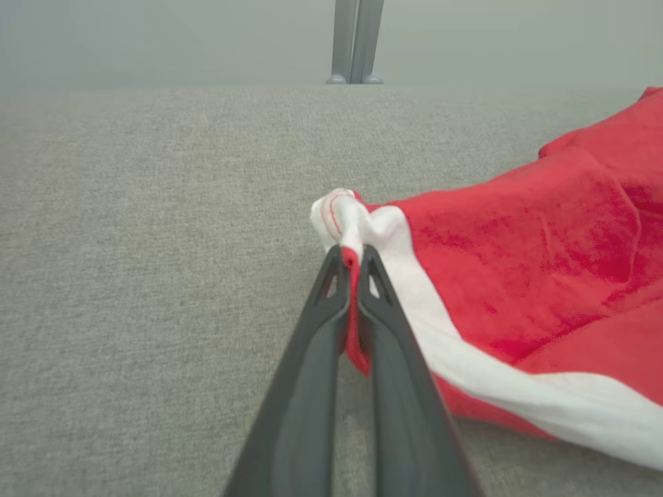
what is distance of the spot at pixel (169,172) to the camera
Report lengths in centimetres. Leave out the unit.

20.0

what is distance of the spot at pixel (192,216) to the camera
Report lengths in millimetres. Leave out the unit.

179

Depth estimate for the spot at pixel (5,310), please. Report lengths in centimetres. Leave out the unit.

14.2

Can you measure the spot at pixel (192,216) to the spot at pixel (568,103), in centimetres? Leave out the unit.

35.0

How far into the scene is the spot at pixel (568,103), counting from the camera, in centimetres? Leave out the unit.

30.7

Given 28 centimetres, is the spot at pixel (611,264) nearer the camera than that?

yes

